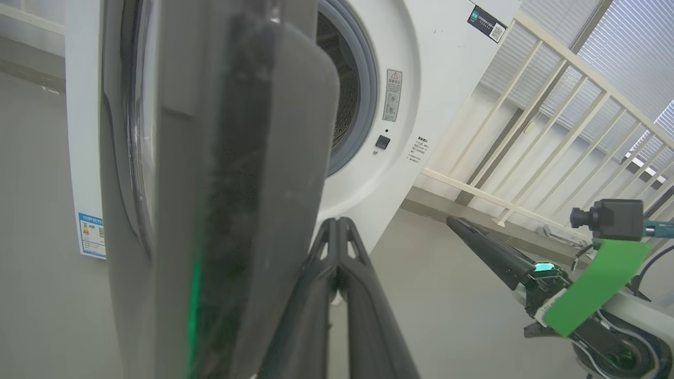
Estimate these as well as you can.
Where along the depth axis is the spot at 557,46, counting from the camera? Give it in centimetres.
Depth: 101.5 centimetres.
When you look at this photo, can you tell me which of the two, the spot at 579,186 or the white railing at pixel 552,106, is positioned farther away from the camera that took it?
My answer is the spot at 579,186.
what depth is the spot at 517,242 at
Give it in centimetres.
145.9 centimetres, roughly.
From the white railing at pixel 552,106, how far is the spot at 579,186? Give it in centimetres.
It's about 58.5 centimetres.
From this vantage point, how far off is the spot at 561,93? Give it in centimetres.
That's 119.6 centimetres.
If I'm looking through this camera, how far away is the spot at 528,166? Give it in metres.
1.427 metres, roughly.
